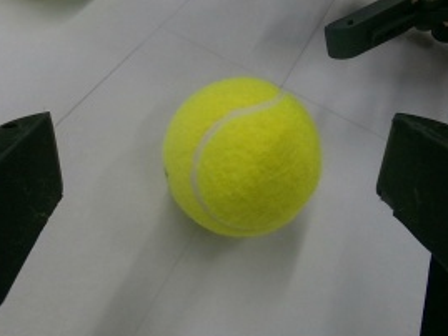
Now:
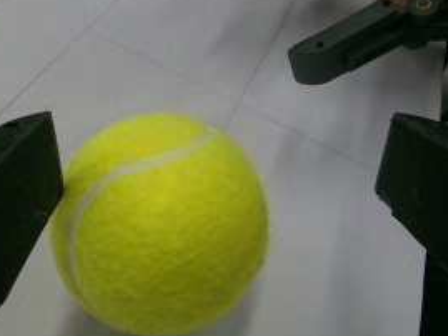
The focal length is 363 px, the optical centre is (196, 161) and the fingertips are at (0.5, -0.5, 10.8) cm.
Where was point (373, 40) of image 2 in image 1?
[392, 20]
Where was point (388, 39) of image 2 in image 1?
[404, 20]
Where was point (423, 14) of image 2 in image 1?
[431, 0]
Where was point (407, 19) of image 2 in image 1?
[419, 5]
